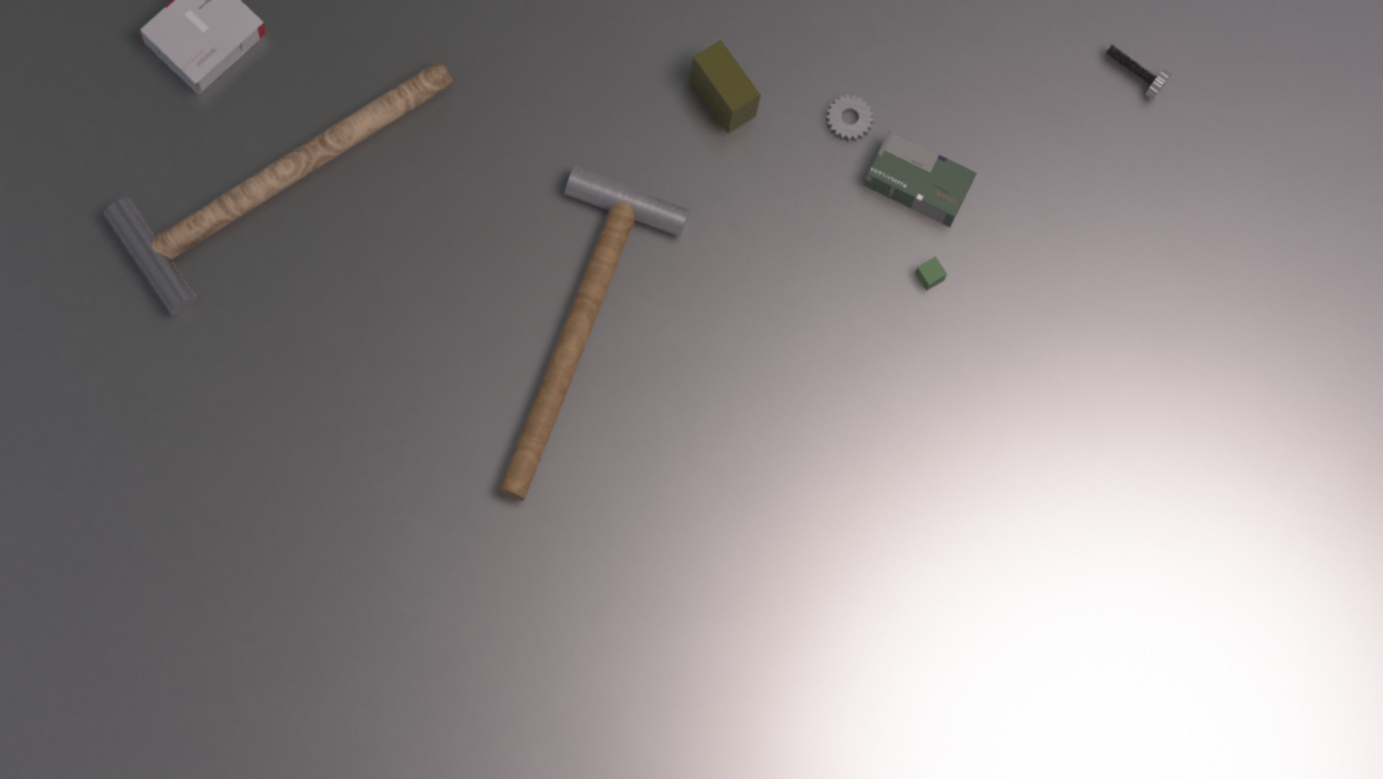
The picture puts the hammer at pixel (259, 188) at a depth of 2.7 meters.
The distance separating the bolt at pixel (1139, 71) and the hammer at pixel (259, 188) is roughly 0.8 meters.
The z-distance from the camera to the bolt at pixel (1139, 71) is 2.8 meters.
The camera is separated from the box at pixel (724, 86) by 2.7 meters.
